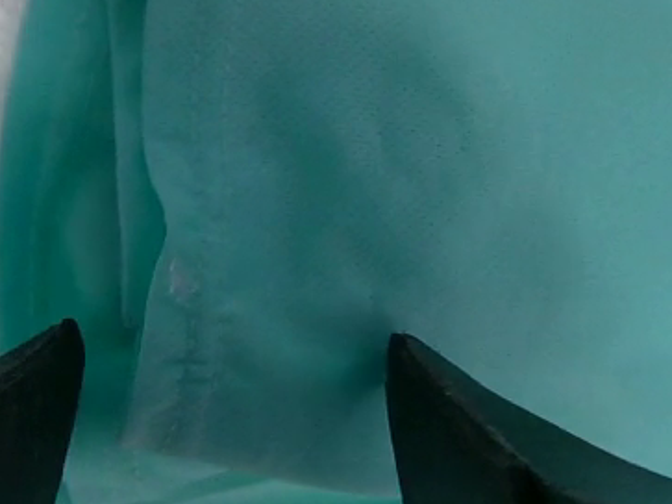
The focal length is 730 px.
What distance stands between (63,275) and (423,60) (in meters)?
0.085

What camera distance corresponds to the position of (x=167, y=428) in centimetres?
14.1

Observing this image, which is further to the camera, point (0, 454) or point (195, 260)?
point (195, 260)

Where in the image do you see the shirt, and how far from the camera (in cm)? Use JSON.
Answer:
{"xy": [448, 145], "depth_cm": 14.4}

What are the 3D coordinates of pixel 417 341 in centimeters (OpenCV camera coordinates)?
(1.5, 1.7, 14.1)

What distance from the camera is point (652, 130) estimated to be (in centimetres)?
16.3

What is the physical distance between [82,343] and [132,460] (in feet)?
0.089

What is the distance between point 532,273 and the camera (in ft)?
0.533

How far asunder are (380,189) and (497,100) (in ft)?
0.095

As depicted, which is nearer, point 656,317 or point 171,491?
point 171,491

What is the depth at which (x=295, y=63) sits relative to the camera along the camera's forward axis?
0.424 feet

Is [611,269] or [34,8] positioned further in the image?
[611,269]

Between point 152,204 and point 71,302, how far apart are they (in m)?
0.035

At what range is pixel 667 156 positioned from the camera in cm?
16.6

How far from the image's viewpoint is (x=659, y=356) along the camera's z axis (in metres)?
0.184

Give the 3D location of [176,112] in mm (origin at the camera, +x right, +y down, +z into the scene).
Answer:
(-28, -25, 127)

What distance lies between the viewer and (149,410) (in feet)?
0.456

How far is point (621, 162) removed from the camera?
16.3cm
